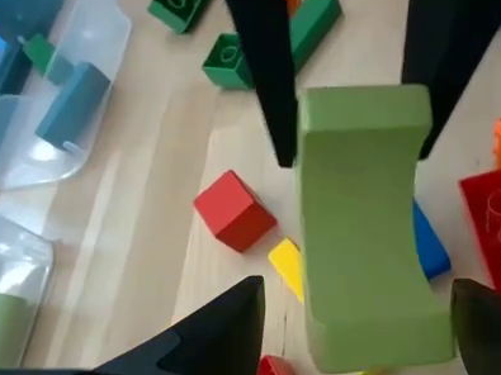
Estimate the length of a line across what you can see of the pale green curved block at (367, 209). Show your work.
Physical size ≈ 5.9 cm
Endpoints: (355, 87), (383, 367)
Size in pixels = √((383 − 355)² + (367 − 87)²) = 281 px
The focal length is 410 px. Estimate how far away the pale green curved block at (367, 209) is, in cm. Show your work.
Distance from the camera = focal length × physical size / size in pixels = 410 × 5.9 / 281 = 8.6 cm
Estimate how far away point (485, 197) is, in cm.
18.6
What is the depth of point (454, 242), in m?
0.20
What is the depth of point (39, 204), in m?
0.33
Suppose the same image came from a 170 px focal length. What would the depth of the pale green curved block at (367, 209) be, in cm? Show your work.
Distance from the camera = focal length × physical size / size in pixels = 170 × 5.9 / 281 = 3.6 cm
